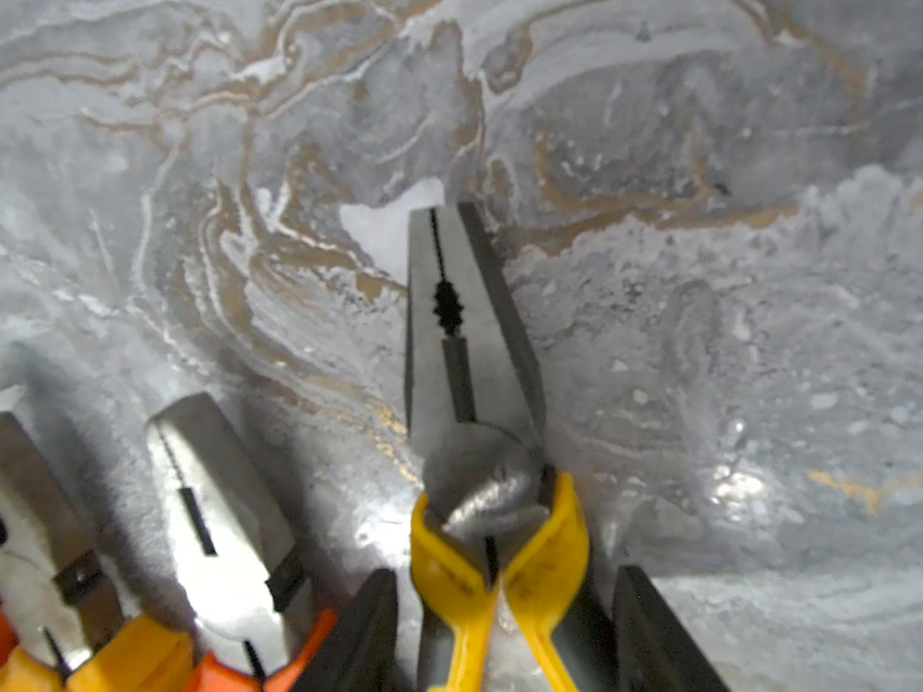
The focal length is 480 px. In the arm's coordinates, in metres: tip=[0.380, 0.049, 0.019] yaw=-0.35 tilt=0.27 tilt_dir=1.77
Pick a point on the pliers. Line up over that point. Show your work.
Pliers: at (499, 528)
Where the gripper would land: (512, 598)
Offset right in the picture ≈ -0.001 m
Offset up in the picture ≈ 0.020 m
Picture right, in the arm's axes = (cos(yaw), sin(yaw)) = (cos(-0.35), sin(-0.35)) = (0.939, -0.343)
Picture up, in the arm's axes = (-sin(yaw), cos(yaw)) = (0.343, 0.939)
Move = offset right * picture right + offset up * picture up = -0.001 * (0.939, -0.343) + 0.020 * (0.343, 0.939) = (0.006, 0.019) m
Goal = tip + move = (0.380, 0.049) + (0.006, 0.019) = (0.386, 0.068) m
Length of the move = sqrt(0.006^2 + 0.019^2) = 0.01992 m
Lined up before moving (within 0.02 m)? 0.01992 < 0.02, so yes
